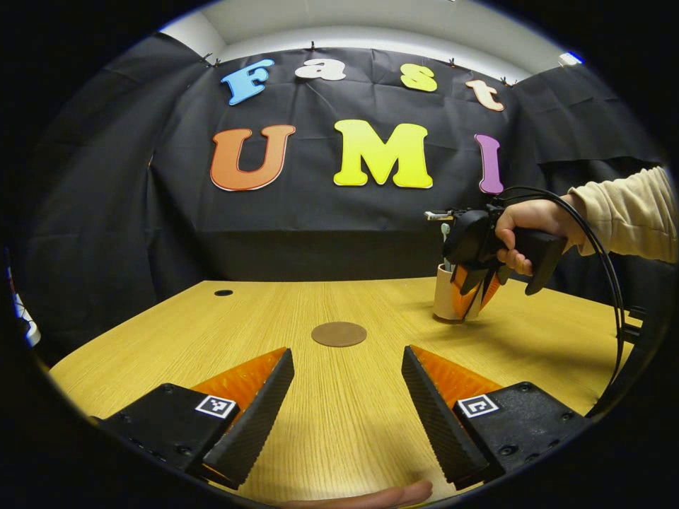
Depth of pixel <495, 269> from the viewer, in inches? 11.5 inches
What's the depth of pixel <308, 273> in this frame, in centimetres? 69.8 centimetres
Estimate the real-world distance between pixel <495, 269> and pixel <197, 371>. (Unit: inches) 17.9 inches
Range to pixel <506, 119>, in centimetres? 67.2 centimetres
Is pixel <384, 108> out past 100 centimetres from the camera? no
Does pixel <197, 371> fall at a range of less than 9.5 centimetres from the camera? no
